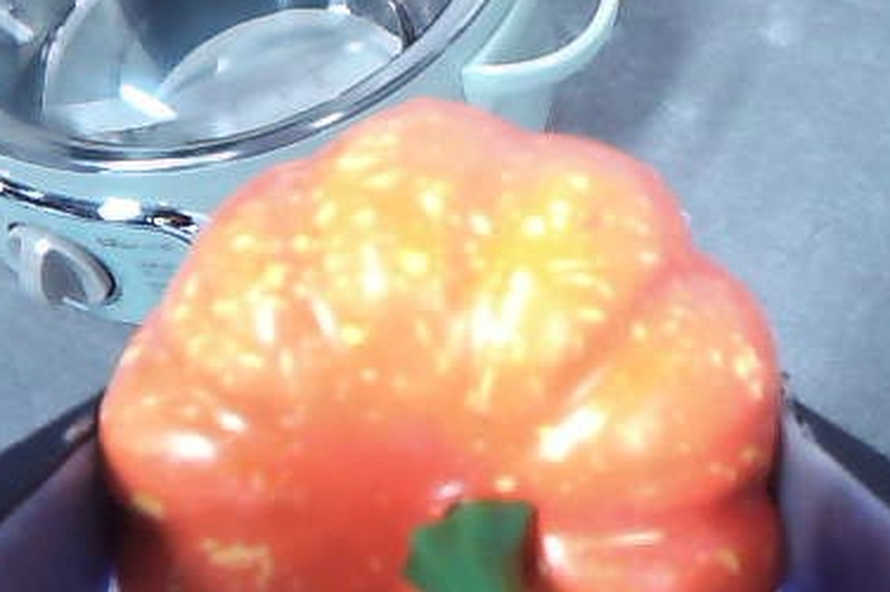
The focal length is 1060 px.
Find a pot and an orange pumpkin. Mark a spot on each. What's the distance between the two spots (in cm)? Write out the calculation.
Pot: pixel (3, 204), depth ~ 35.8 cm
Orange pumpkin: pixel (450, 403), depth ~ 9.9 cm
Gap in the image plane ~ 15.0 cm
Depth gap = 35.8 - 9.9 = 25.9 cm
Straight-line distance = sqrt(gap in the image plane**2 + depth gap**2) = sqrt(15.0**2 + 25.9**2) = 29.9 cm
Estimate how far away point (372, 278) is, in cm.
10.1
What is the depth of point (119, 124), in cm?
48.2
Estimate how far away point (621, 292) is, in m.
0.10
